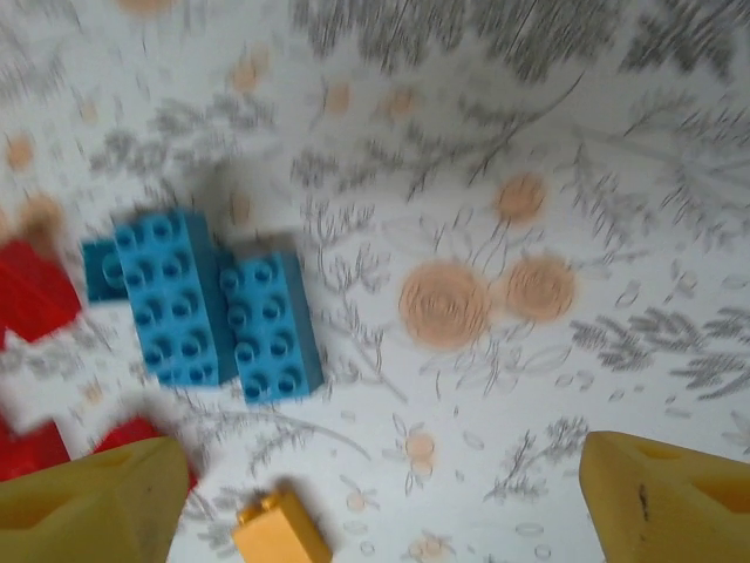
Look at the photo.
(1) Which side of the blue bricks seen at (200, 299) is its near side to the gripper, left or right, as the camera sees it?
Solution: right
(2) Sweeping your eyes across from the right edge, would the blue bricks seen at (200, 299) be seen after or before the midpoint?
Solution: after
